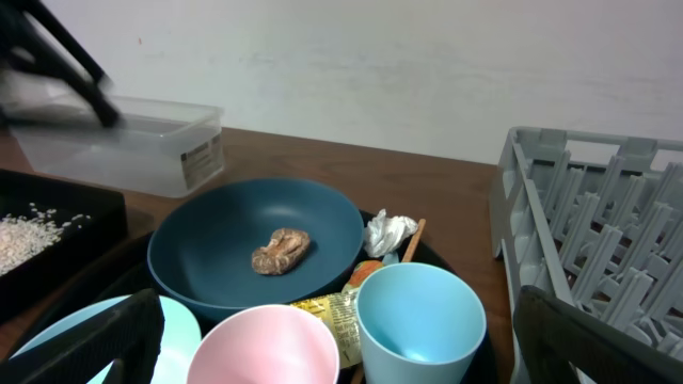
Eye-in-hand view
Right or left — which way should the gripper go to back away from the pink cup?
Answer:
Right.
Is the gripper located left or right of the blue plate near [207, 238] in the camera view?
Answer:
Right.
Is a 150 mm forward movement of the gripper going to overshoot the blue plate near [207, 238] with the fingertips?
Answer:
No.
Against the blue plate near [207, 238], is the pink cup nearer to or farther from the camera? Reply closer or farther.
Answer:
Closer.
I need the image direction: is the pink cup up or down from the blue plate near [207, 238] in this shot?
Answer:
Down.
